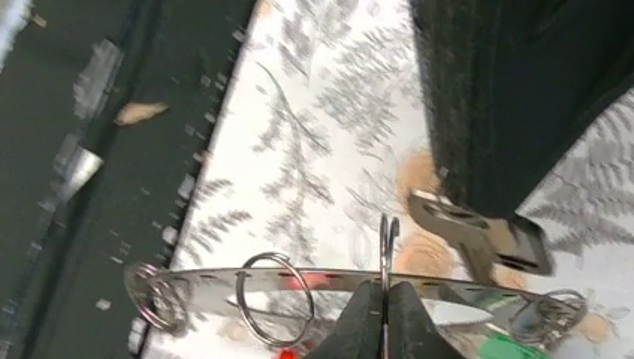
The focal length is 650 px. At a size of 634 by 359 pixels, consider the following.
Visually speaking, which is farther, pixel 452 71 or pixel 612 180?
pixel 612 180

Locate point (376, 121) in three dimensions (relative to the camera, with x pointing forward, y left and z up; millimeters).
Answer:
(329, -31, 29)

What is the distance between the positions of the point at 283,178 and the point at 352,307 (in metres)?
0.203

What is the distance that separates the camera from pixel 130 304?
0.307m

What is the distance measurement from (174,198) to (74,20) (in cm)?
12.0

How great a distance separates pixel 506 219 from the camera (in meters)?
0.125

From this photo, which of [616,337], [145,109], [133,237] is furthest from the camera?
[145,109]

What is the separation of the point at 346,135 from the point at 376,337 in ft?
0.748

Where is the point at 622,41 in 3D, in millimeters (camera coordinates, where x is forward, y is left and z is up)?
(105, -51, 23)

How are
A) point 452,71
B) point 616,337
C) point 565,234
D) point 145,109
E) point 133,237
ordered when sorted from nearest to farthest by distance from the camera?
point 452,71 → point 616,337 → point 565,234 → point 133,237 → point 145,109

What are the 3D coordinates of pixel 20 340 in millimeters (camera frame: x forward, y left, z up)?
(306, 134, -74)

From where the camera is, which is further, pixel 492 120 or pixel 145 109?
pixel 145 109

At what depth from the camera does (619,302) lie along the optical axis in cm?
28.0

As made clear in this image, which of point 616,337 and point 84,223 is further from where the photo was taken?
point 84,223

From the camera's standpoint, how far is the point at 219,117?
13.37 inches

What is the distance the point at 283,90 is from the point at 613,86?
0.245 m

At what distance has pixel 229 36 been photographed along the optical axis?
1.172 feet

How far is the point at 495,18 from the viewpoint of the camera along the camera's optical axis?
90 mm

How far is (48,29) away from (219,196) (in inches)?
5.39

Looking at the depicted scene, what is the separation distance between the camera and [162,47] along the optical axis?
359mm

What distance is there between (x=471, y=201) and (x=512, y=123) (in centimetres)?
1.8

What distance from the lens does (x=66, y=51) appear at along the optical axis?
36.0 cm

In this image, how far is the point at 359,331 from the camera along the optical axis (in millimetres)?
108
